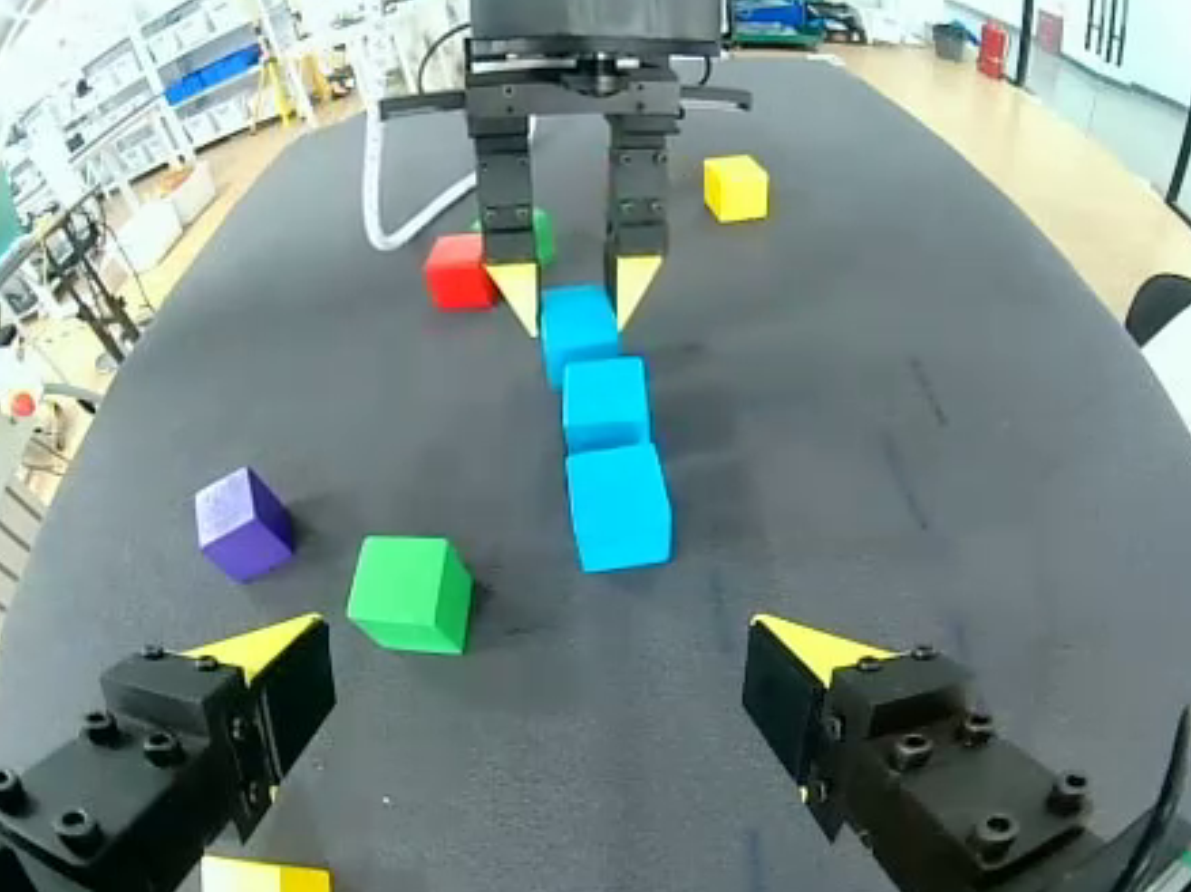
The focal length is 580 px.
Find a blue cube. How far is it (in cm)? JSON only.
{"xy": [624, 518], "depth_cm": 17.2}
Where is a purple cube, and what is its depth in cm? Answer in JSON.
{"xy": [243, 518], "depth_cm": 19.1}
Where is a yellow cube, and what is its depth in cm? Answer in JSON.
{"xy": [738, 186], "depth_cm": 30.1}
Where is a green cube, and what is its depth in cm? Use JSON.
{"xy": [411, 594], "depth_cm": 16.4}
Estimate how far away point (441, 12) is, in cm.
256.8
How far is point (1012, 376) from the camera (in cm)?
21.3
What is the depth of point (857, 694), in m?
0.06
